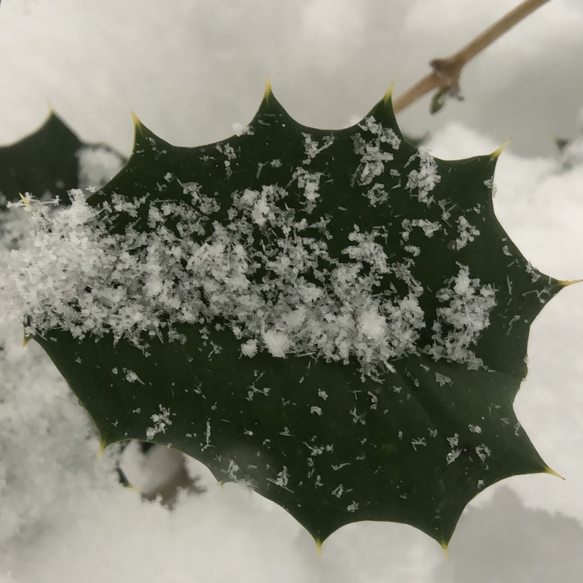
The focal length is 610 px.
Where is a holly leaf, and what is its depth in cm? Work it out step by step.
Location: (308, 320)
Endpoints: (47, 230), (520, 381)
Span in the image = √((520 - 47)² + (381 - 230)²) = 497 px
Real span ≈ 6.0 cm
Distance from the camera = focal length × real span / span in the image = 610 × 6.0 / 497 = 7.4 cm
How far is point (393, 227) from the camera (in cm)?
7.1
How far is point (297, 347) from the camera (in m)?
0.074
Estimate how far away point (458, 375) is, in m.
0.074
